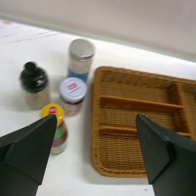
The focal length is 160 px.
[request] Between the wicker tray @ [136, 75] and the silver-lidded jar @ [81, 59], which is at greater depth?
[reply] The wicker tray is further away.
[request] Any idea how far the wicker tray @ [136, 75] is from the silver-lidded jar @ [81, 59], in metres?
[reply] Just about 0.200 metres.
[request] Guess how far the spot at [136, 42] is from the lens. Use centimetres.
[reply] I'd say 64.8 centimetres.
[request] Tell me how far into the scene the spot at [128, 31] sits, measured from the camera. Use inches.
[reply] About 24.2 inches.
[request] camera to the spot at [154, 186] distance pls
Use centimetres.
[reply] Roughly 9.9 centimetres from the viewpoint.
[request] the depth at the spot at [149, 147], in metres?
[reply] Looks like 0.107 metres.
